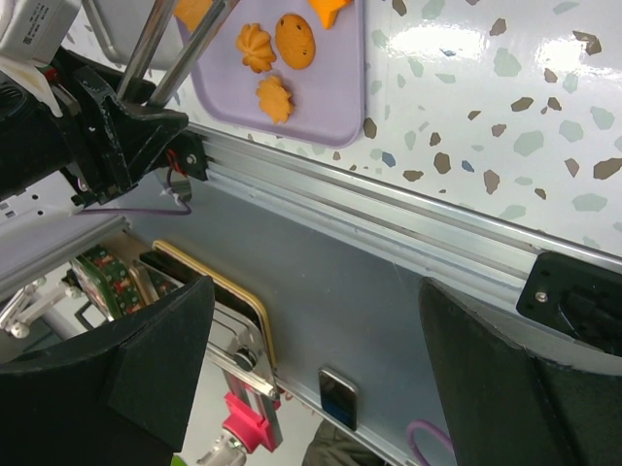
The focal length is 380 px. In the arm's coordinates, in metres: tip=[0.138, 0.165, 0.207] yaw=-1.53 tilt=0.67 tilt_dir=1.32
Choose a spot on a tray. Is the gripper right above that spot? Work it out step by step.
Tray: pixel (327, 89)
Spot straight below the gripper: (486, 119)
Gap right in the image: about -0.137 m
Gap up in the image: about -0.005 m (measured in the arm's xy plane; from this camera angle, the point appears above the landing spot)
Image right, in the arm's axes = (cos(yaw), sin(yaw)) = (cos(-1.53), sin(-1.53)) = (0.041, -0.999)
Image up, in the arm's axes = (-sin(yaw), cos(yaw)) = (0.999, 0.041)
Move = gap right * image right + gap up * image up = -0.137 * (0.041, -0.999) + (-0.005) * (0.999, 0.041) = (-0.011, 0.137) m
Goal = tip + move = (0.138, 0.165) + (-0.011, 0.137) = (0.127, 0.302) m
Distance to move = sqrt((-0.011)^2 + 0.137^2) = 0.137 m
Lined up (within 0.02 m)? 0.137 >= 0.02, so no
